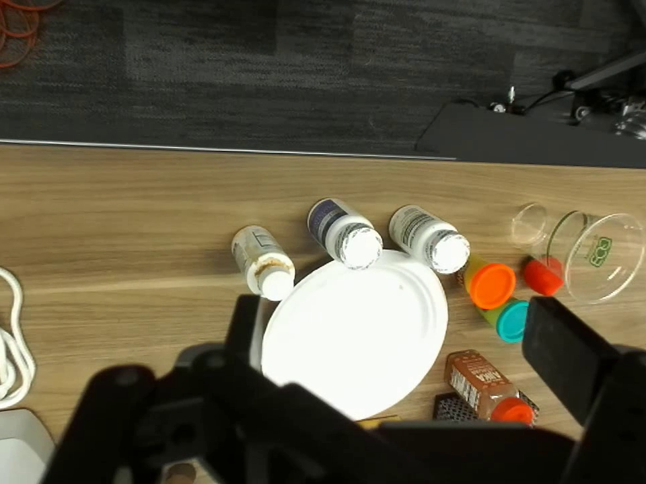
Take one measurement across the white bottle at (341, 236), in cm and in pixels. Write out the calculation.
Actual size ≈ 4.4 cm
Endpoints: (327, 251), (362, 215)
Size in the image = √((362 − 327)² + (251 − 215)²) = 50 px
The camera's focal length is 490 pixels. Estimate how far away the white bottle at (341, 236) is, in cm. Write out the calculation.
Distance = focal length × actual size ÷ size in the image = 490 × 4.4 ÷ 50 = 43.1 cm
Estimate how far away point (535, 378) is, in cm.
67.6
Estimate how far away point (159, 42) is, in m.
1.40
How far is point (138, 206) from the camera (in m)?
0.44
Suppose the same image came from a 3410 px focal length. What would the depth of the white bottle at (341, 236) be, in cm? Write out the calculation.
Distance = focal length × actual size ÷ size in the image = 3410 × 4.4 ÷ 50 = 300.1 cm
